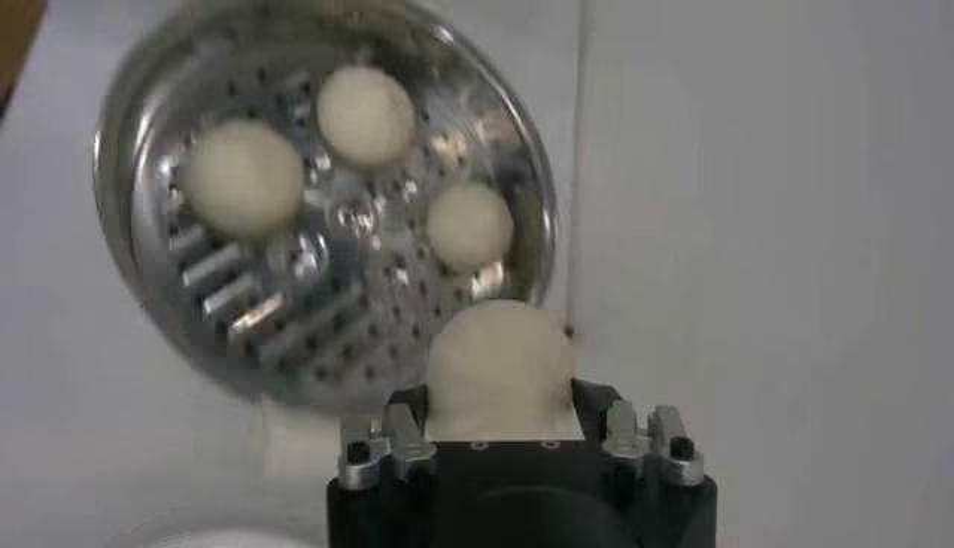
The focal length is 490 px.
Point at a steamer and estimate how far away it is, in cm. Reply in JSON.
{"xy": [321, 194], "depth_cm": 38.2}
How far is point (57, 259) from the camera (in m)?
0.416
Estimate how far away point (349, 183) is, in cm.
39.4
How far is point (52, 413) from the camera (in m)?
0.395
